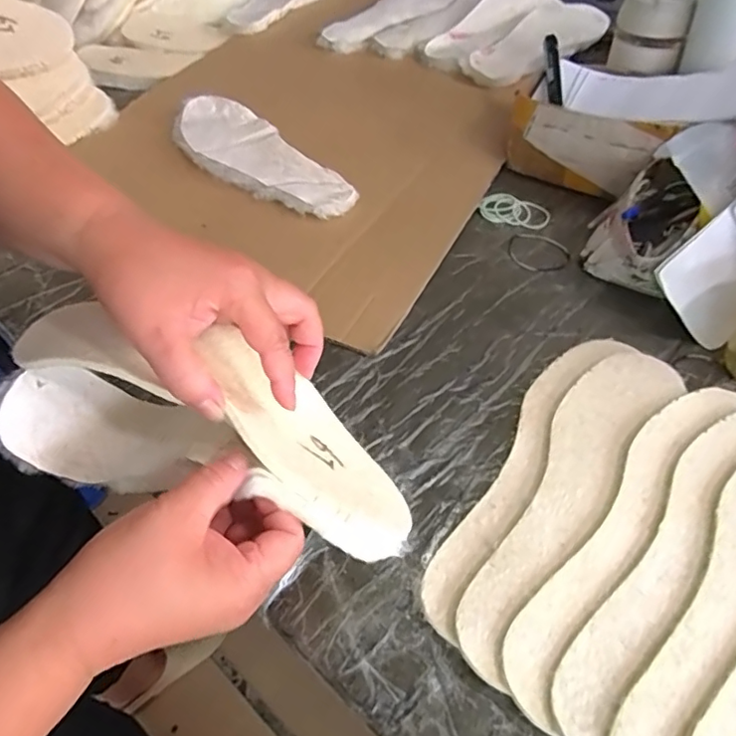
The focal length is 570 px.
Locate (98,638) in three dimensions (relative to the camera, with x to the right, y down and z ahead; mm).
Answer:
(-113, 114, 241)

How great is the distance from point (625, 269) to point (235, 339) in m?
0.356

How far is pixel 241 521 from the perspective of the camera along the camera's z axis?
327 mm

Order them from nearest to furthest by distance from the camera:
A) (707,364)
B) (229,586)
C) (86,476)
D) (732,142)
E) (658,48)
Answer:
(229,586) < (86,476) < (707,364) < (732,142) < (658,48)

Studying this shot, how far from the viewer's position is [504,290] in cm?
53.9

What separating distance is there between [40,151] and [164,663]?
0.964 m

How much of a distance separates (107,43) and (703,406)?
0.954 meters

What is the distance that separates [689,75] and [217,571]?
670mm

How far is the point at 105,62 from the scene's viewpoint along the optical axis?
0.845 meters

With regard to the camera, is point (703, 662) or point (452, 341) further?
point (452, 341)

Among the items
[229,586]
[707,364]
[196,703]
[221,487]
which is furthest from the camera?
[196,703]

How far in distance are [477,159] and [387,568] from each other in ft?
1.654

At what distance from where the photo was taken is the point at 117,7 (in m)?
0.904

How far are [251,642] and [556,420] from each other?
872 millimetres

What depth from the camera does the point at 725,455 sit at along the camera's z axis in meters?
0.386

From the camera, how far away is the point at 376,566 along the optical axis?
1.176ft

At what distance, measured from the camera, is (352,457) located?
1.205ft

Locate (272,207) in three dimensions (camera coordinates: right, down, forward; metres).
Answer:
(-0.104, -0.174, 0.618)

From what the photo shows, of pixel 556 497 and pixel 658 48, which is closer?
pixel 556 497

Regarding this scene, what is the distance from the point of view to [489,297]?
53.4cm

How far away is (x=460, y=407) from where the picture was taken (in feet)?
1.473

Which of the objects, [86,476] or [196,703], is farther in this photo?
[196,703]

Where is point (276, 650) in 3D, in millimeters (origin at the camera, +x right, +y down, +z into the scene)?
(-167, 519, 1049)
